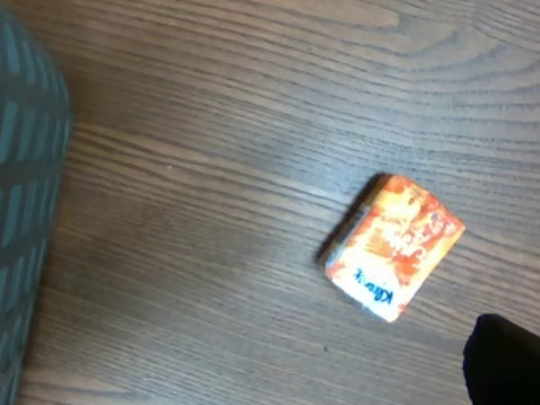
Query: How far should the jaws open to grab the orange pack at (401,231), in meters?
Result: It's about 0.055 meters across.
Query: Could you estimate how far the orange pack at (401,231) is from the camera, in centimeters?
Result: The depth is 30.3 centimeters.
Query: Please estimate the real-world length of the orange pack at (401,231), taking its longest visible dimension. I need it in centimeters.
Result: Maybe 7.8 centimeters.
